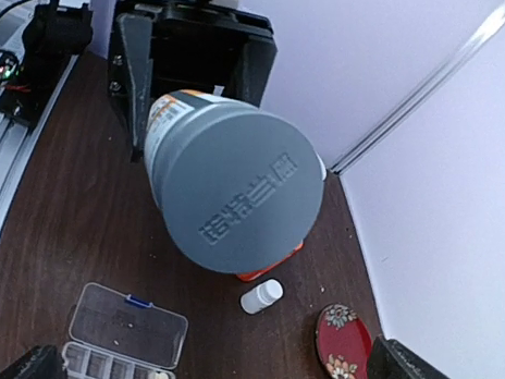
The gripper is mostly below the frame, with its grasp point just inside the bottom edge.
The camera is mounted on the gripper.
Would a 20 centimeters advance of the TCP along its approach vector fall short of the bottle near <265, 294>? Yes.
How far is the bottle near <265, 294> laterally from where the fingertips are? 7.0 centimeters to the right.
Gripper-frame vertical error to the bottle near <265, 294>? 25.5 centimeters down.
